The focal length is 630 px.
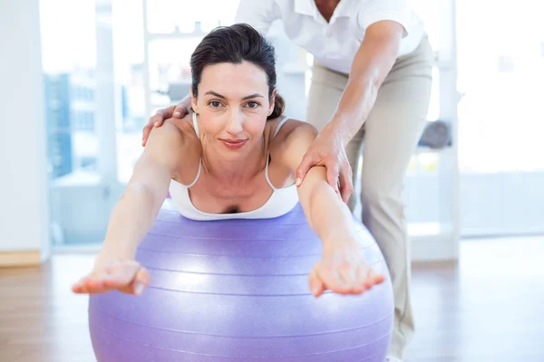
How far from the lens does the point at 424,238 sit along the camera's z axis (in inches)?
145

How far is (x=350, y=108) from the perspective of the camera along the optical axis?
5.21ft

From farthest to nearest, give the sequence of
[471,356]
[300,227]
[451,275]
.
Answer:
1. [451,275]
2. [471,356]
3. [300,227]

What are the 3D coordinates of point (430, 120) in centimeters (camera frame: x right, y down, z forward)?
(91, -35, 362)

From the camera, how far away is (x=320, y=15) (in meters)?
1.88

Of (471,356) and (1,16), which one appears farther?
(1,16)

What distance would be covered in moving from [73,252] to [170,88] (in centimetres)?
134

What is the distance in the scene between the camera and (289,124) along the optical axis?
5.58 feet

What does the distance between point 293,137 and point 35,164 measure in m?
2.54

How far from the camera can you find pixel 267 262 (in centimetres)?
149

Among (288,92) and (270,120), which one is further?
(288,92)

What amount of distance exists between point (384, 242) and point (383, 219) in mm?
82

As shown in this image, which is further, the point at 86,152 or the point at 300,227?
the point at 86,152

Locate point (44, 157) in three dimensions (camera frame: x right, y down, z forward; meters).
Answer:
(-1.37, -0.14, 3.78)

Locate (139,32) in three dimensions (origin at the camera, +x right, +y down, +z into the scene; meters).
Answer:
(-0.88, -0.99, 4.16)

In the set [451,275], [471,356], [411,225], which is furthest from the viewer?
[411,225]

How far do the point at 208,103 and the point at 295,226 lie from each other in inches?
15.5

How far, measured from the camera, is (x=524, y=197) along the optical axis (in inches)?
178

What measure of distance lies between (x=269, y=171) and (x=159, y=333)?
51 cm

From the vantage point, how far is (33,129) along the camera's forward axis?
3699mm

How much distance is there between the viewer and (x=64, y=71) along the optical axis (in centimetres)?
420

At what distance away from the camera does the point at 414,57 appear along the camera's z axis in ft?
6.68

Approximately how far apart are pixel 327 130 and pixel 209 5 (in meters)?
2.69
